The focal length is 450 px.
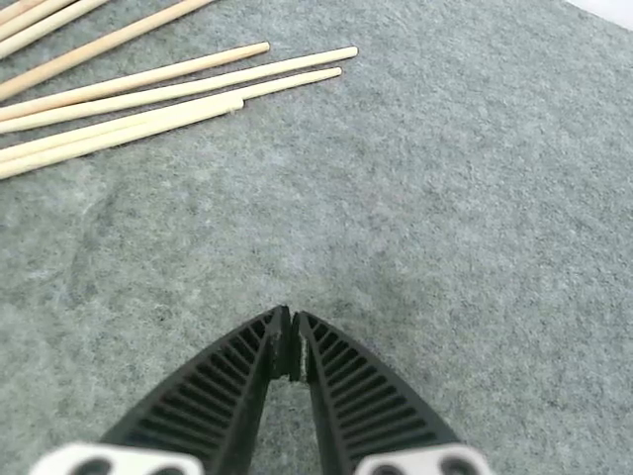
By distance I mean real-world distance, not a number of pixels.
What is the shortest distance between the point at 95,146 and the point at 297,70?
12.0 centimetres

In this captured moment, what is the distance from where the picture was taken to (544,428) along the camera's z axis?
0.681ft

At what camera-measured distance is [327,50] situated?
27.4 cm

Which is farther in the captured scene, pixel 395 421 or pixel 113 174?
pixel 113 174

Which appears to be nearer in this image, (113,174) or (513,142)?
(113,174)

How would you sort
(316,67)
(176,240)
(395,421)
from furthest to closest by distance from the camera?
1. (316,67)
2. (176,240)
3. (395,421)

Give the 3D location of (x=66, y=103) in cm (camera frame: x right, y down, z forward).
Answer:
(-11.2, -6.1, 20.6)

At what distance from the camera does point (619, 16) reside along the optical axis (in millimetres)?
396

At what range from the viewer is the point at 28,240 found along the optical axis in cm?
18.0

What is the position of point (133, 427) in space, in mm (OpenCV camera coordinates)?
(-34, 36, 85)

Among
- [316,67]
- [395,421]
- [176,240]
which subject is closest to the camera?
[395,421]

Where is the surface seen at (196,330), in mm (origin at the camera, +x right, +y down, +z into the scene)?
(-46, 38, 181)

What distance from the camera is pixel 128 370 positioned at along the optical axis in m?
0.170

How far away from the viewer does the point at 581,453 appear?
0.670 ft

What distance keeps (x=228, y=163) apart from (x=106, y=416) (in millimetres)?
119

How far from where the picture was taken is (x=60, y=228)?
18.2 cm

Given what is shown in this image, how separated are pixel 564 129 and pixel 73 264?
30.4 cm

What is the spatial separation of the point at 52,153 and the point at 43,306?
0.218 feet

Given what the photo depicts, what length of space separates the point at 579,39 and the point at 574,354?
264mm

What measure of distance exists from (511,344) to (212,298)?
0.146 meters

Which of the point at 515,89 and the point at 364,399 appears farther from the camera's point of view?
the point at 515,89

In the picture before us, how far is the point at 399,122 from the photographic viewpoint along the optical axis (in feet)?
0.860

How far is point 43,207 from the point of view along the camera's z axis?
0.187m
